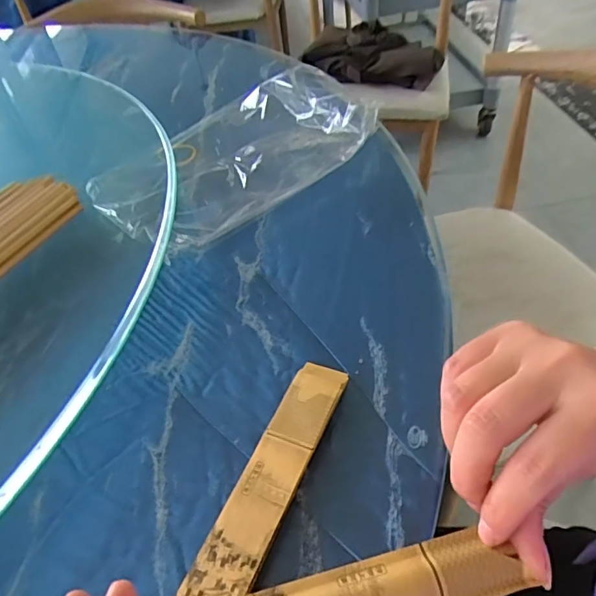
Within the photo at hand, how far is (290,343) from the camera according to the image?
0.379m

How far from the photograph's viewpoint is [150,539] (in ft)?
0.962

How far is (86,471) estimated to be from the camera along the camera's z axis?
0.327 m

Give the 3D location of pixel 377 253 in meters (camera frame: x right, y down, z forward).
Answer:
(0.068, -0.038, 0.439)

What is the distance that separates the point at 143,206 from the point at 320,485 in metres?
0.311

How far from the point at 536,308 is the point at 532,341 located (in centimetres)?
63.2

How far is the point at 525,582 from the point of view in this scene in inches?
8.32

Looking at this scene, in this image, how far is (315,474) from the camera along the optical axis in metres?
0.310

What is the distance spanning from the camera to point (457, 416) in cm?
21.6

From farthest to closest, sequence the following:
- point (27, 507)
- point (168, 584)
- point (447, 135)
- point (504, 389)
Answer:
point (447, 135) > point (27, 507) > point (168, 584) > point (504, 389)

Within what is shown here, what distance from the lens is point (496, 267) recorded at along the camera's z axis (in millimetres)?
840

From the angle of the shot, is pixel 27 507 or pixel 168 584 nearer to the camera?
pixel 168 584

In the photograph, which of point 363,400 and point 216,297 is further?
point 216,297

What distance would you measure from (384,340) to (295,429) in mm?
100

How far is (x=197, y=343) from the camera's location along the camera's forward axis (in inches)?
15.37

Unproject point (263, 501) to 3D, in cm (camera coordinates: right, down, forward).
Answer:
(-1.9, 11.2, 28.5)

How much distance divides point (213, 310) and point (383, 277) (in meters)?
0.140

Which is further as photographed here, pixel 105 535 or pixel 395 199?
pixel 395 199

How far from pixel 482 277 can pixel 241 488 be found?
65.0cm

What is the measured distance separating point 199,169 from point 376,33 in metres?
1.042

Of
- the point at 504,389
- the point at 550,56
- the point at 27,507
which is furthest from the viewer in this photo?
the point at 550,56

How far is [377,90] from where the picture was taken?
4.338ft

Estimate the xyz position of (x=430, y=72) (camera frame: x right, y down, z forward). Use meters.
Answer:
(0.332, -0.566, 1.291)
